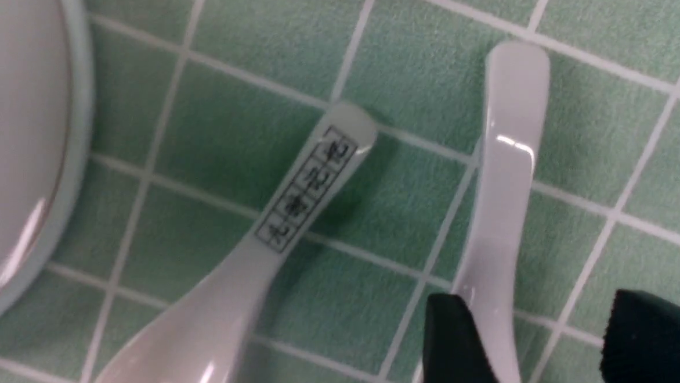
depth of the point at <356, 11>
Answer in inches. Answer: Roughly 6.4 in.
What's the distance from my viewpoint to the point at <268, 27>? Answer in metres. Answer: That's 0.165 m.
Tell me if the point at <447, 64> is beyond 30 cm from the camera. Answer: no
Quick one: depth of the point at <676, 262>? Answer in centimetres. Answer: 17.3 cm or so.
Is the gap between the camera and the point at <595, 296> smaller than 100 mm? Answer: no
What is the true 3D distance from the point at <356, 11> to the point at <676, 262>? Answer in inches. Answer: My estimate is 5.2 in.
